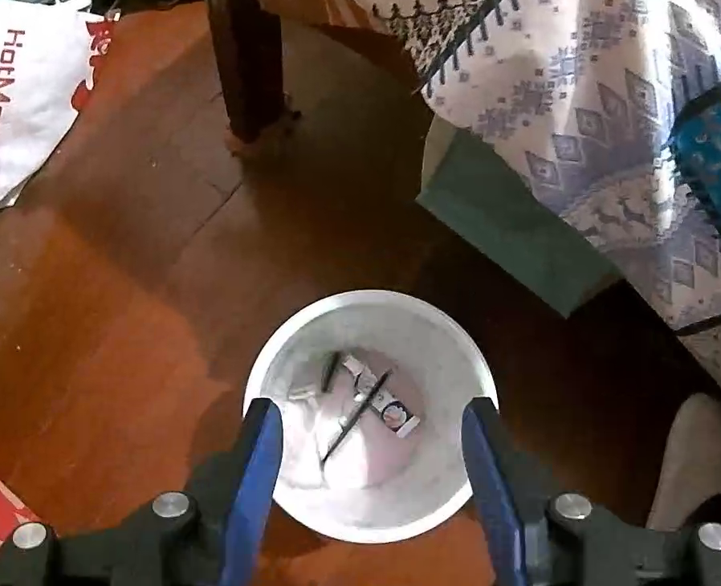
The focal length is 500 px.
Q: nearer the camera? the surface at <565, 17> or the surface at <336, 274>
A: the surface at <565, 17>
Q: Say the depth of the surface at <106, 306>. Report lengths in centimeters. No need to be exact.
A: around 53 centimetres
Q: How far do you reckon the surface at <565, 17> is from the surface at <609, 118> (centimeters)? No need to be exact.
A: around 5 centimetres
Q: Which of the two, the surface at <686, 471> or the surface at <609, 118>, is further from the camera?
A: the surface at <686, 471>
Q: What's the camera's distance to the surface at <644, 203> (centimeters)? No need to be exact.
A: around 22 centimetres
